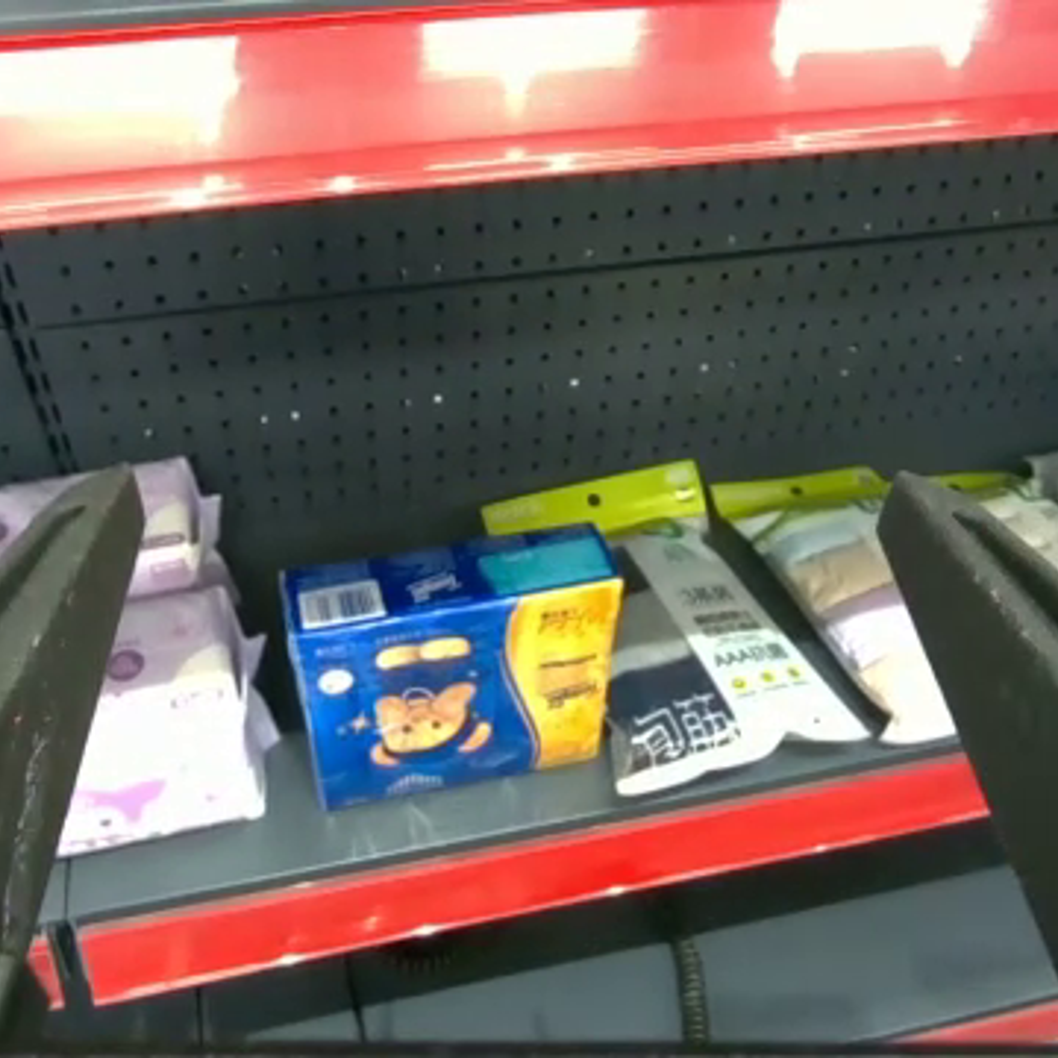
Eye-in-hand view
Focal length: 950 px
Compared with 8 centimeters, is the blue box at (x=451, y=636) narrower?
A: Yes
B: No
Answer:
B
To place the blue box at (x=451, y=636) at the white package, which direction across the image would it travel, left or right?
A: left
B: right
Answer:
A
